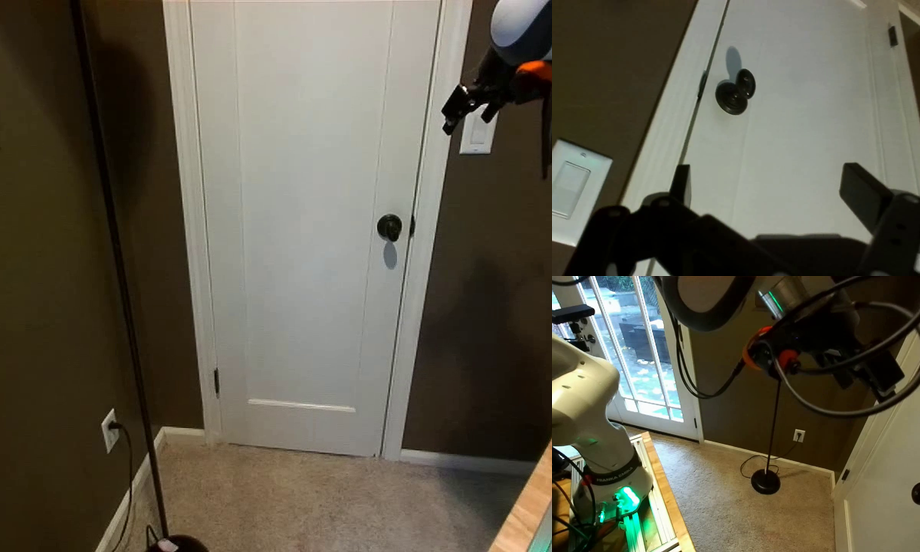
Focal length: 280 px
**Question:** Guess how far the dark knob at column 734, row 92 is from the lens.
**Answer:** 52.8 centimeters

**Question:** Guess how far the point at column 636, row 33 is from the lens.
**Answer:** 49.1 centimeters

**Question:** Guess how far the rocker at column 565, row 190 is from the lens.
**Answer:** 33.7 centimeters

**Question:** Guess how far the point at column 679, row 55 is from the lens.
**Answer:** 52.3 centimeters

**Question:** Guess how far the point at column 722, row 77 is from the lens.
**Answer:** 55.8 centimeters

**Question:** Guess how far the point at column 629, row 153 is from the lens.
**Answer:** 40.3 centimeters

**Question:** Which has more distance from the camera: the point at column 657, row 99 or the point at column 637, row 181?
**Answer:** The point at column 657, row 99

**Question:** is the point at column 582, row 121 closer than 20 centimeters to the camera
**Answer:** No

